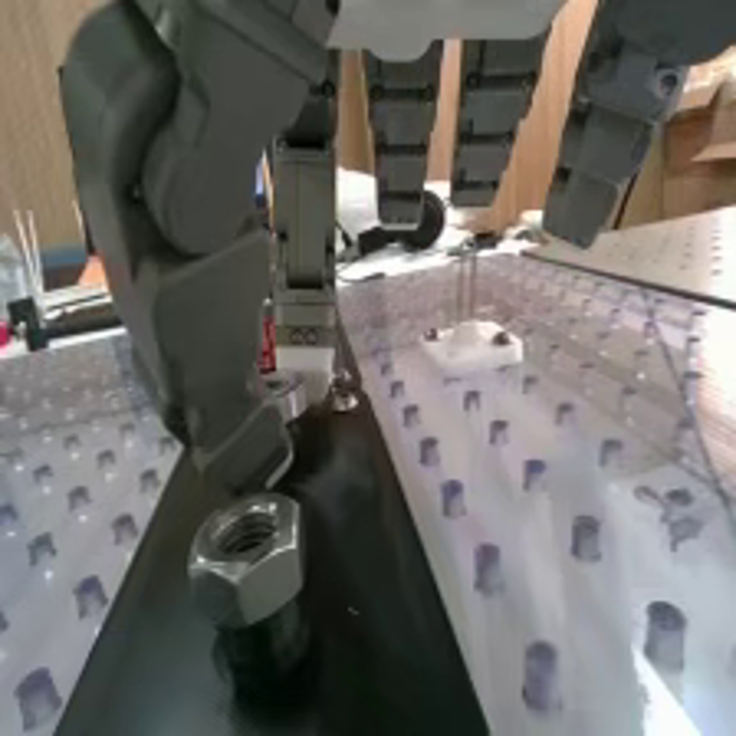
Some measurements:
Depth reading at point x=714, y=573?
9.0 cm
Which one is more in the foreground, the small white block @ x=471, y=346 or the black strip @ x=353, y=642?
The black strip
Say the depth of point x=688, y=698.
7.1 cm
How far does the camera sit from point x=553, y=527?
10.8 cm
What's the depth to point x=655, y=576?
9.1 cm
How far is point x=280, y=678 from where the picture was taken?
7.6 cm
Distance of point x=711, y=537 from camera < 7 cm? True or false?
False
